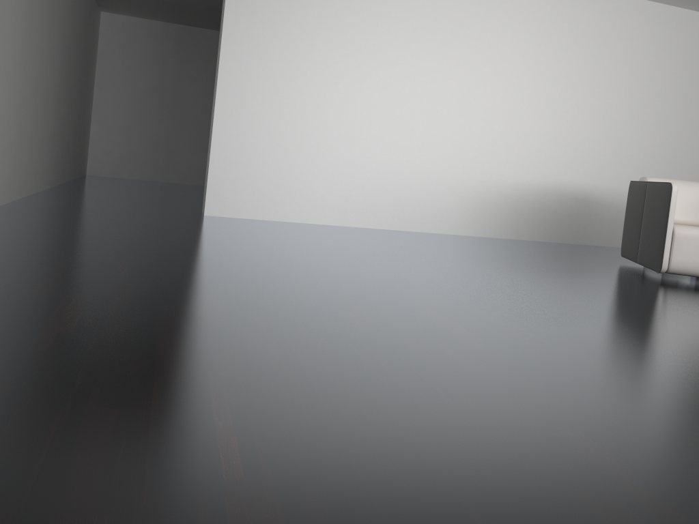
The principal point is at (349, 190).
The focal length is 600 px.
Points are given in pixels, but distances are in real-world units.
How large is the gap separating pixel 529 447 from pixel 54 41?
18.0ft

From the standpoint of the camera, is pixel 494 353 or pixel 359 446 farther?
pixel 494 353

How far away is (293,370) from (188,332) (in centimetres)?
41

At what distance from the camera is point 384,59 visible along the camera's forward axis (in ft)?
17.3

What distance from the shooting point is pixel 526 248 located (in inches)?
202

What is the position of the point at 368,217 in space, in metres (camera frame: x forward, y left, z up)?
(5.35, -0.17, -0.24)

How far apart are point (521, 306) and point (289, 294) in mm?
1059

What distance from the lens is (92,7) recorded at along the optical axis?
24.5 feet

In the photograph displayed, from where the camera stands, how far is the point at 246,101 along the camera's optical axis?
497 centimetres

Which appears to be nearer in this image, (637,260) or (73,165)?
(637,260)

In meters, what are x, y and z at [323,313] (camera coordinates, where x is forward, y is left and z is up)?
(2.19, 0.09, -0.45)

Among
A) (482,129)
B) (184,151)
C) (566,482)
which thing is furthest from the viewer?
(184,151)

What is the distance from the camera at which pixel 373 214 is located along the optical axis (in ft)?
17.6

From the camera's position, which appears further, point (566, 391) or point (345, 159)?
point (345, 159)

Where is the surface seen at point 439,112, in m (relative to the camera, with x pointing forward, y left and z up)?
(5.47, -0.82, 0.70)

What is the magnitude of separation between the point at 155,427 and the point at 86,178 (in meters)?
7.23

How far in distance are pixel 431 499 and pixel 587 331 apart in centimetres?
154

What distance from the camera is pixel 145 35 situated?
8.45m

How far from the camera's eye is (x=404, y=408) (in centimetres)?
140

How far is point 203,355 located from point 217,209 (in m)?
3.44

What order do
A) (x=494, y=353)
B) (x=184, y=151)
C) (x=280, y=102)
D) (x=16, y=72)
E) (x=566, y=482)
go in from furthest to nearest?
(x=184, y=151), (x=280, y=102), (x=16, y=72), (x=494, y=353), (x=566, y=482)

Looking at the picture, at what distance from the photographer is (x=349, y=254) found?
3696mm

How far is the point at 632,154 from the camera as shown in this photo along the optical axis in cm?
610
